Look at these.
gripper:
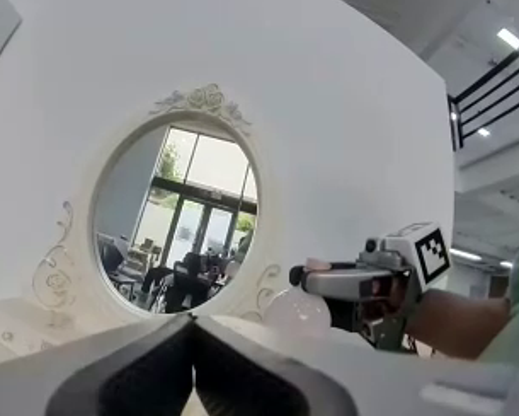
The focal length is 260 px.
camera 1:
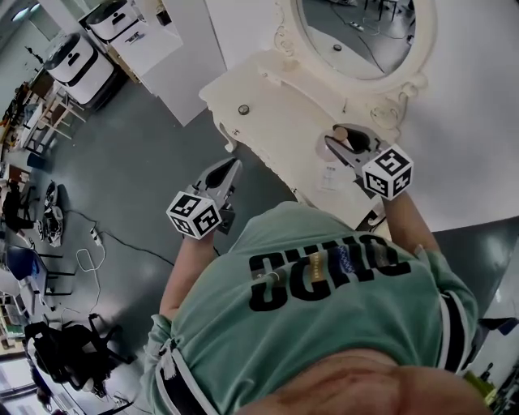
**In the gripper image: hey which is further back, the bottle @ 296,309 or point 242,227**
point 242,227

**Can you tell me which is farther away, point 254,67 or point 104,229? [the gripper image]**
point 254,67

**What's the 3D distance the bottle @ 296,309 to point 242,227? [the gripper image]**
0.409m

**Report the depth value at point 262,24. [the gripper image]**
0.834m

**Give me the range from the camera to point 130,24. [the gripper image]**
0.742m

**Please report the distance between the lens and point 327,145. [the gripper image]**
0.779m

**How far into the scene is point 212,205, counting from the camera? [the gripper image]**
0.709m

